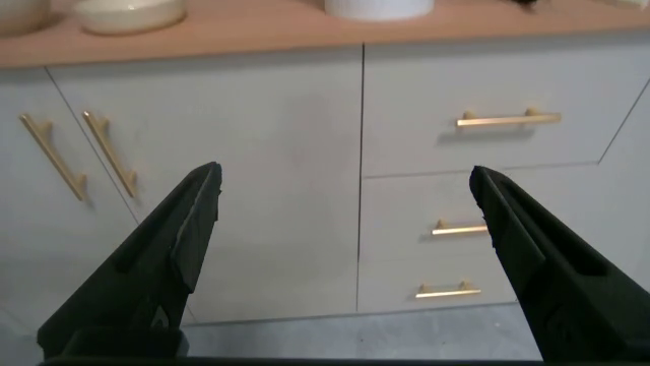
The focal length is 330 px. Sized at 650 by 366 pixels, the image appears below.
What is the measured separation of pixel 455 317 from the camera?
0.879 metres

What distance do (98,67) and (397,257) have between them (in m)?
0.582

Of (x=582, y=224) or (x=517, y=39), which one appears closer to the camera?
(x=517, y=39)

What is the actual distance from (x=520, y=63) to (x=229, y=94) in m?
0.373

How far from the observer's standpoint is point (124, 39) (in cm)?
38.0

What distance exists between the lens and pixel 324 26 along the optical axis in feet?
1.220

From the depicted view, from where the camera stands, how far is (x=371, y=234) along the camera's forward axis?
2.041ft

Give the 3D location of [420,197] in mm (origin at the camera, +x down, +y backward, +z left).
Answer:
(26, -569, -163)

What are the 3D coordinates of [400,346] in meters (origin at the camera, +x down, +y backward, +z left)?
(0.412, -0.837, -0.190)

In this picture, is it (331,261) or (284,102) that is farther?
(331,261)

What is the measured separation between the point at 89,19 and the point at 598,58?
2.038 ft

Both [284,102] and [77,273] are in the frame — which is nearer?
[284,102]

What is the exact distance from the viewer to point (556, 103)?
466 millimetres

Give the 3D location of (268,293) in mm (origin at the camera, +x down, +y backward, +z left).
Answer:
(247, -742, 126)

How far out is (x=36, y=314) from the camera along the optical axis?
0.768m

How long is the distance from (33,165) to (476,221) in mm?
727

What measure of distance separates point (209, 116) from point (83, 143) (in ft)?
0.617

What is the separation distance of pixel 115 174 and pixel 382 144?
406 mm

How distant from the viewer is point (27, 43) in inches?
14.92

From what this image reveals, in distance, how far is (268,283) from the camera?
0.714 m

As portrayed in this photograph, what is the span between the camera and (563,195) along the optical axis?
59.3cm
